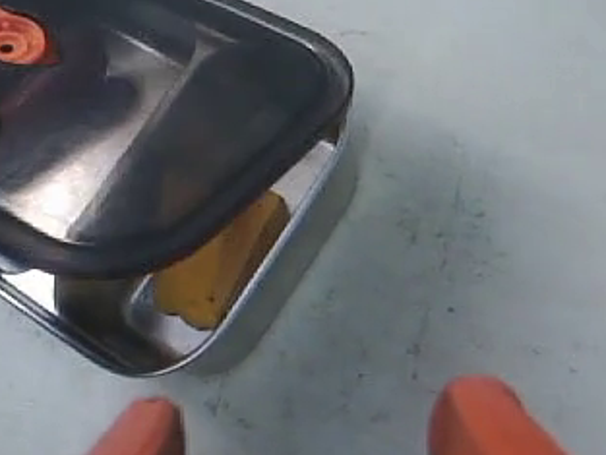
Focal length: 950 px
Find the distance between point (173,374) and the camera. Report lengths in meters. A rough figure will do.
Roughly 0.43 m from the viewpoint.

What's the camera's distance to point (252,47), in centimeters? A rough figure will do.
I'd say 34 cm.

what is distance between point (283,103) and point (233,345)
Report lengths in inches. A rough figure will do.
It comes to 5 in.

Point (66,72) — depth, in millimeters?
That's 327 mm.

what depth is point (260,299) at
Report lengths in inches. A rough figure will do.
Estimated at 15 in.

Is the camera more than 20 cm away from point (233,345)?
Yes.

